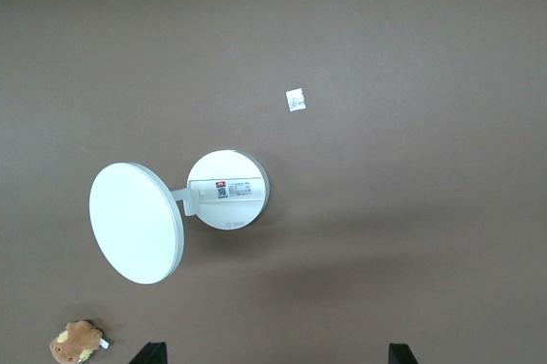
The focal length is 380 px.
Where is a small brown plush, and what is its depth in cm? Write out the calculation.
Location: (76, 342)
Opposite edges: (65, 327), (87, 358)
Size in the image = sqrt((87 - 65)^2 + (358 - 327)^2) = 38 px
True size: about 6.3 cm
Depth = focal length * true size / size in the image = 380 * 6.3 / 38 = 63.0 cm
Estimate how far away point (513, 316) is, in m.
0.582
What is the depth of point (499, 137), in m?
0.540
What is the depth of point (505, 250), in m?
0.566
